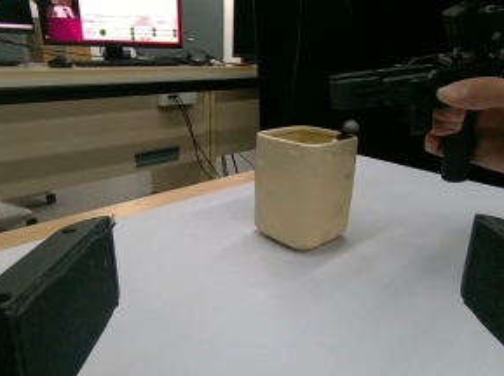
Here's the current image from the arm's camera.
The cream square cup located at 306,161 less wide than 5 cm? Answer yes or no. no
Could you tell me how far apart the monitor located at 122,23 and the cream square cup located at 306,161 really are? 163.7 cm
